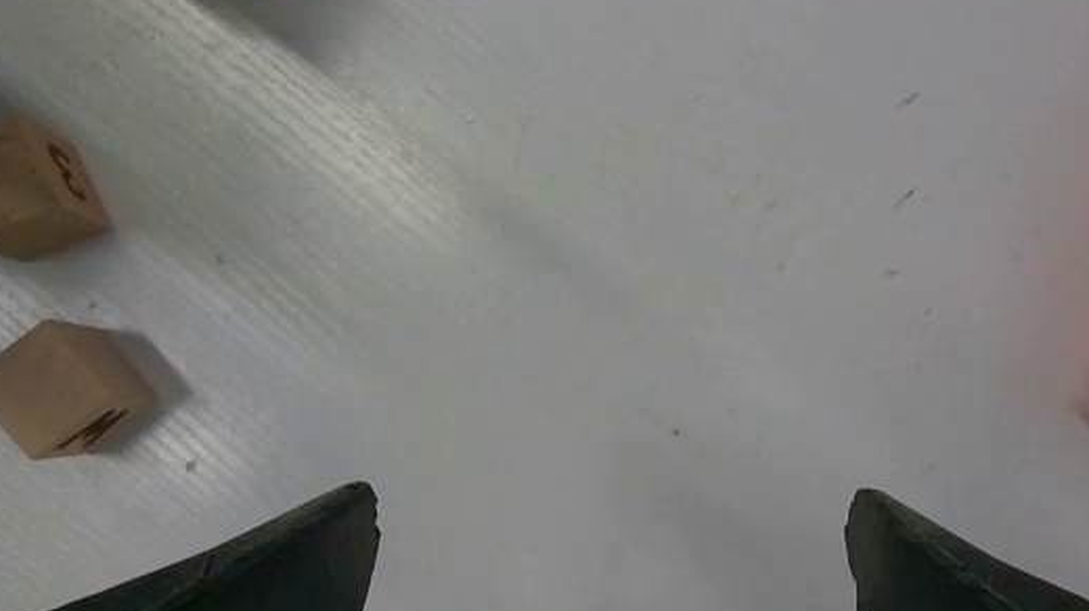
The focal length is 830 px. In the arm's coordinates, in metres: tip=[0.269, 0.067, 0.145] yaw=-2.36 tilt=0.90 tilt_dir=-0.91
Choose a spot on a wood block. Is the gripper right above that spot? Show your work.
Wood block: pixel (61, 388)
Where the gripper would land: (572, 465)
Offset right in the image ≈ -0.148 m
Offset up in the image ≈ 0.026 m
Image right, in the arm's axes = (cos(yaw), sin(yaw)) = (cos(-2.36), sin(-2.36)) = (-0.710, -0.704)
Image up, in the arm's axes = (-sin(yaw), cos(yaw)) = (0.704, -0.710)
Move = offset right × image right + offset up × image up = -0.148 × (-0.710, -0.704) + 0.026 × (0.704, -0.710) = (0.123, 0.086) m
New position = tip + move = (0.269, 0.067) + (0.123, 0.086) = (0.392, 0.153) m
Distance to move = √(0.123² + 0.086²) = 0.150 m
Lined up (within 0.02 m)? 0.150 ≥ 0.02, so no
